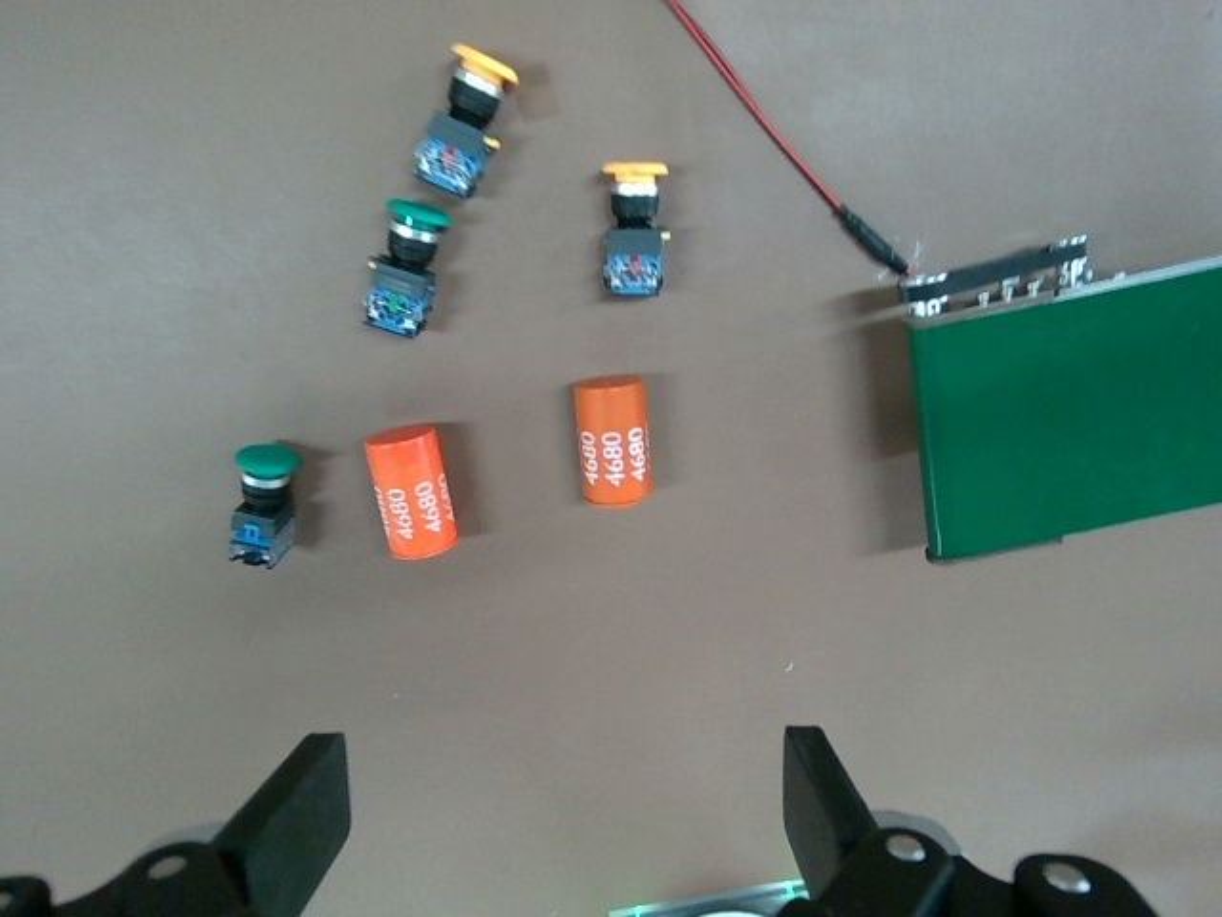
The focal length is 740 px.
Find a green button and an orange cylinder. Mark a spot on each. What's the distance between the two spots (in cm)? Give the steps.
Green button: at (264, 459), depth ≈ 48.0 cm
Orange cylinder: at (405, 453), depth ≈ 47.0 cm
Gap in the image plane ≈ 9.6 cm
Depth gap = 48.0 − 47.0 = 1.0 cm
Distance = √(gap in the image plane² + depth gap²) = √(9.6² + 1.0²) = 9.7 cm
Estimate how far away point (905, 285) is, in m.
0.42
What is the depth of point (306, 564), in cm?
53.7
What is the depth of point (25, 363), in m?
0.49
